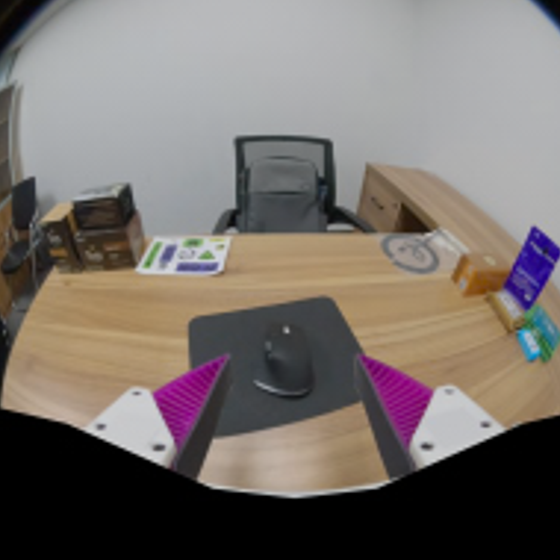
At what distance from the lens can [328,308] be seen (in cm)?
44.6

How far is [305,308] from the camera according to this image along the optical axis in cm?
44.4

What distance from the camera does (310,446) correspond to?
0.268 metres

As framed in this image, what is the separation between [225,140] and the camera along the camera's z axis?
1.424m

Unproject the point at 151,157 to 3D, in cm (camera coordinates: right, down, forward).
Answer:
(-87.3, -79.7, 142.7)

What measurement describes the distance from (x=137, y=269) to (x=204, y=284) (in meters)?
0.169

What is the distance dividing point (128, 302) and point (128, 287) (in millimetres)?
45

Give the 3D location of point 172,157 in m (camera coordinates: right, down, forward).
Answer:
(-0.721, -0.788, 1.454)

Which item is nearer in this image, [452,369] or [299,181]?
[452,369]

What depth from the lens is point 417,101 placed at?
1258 mm

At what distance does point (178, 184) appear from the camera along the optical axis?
5.174ft

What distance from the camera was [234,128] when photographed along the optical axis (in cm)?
137.9

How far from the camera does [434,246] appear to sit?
624mm

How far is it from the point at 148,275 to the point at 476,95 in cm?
158.0

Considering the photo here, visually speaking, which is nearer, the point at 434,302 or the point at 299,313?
the point at 299,313

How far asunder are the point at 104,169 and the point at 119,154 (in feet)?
0.577

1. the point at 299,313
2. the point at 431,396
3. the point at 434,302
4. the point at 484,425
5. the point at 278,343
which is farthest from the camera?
the point at 434,302

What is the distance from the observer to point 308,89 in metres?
1.243

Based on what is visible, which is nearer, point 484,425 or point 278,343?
point 484,425

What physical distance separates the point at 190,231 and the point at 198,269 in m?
1.443

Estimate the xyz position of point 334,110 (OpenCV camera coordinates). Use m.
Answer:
(0.329, -1.055, 1.335)

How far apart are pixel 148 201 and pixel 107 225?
55.46 inches

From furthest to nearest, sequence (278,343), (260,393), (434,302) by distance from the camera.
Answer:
1. (434,302)
2. (278,343)
3. (260,393)
